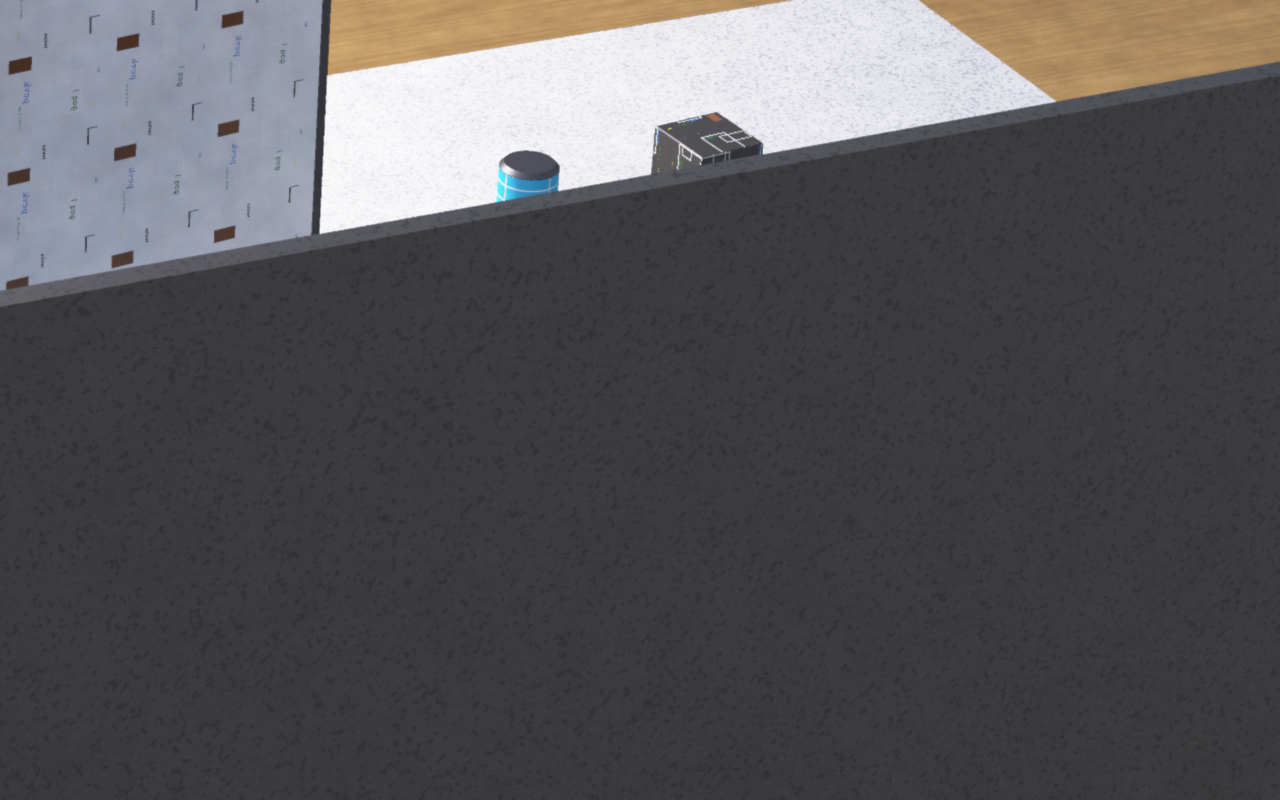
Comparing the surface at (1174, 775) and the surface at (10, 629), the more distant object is the surface at (1174, 775).
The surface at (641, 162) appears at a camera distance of 423 cm.
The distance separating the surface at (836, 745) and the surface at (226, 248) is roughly 68 cm.
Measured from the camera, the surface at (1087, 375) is 336 cm away.
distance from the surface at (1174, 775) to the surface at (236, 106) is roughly 92 cm
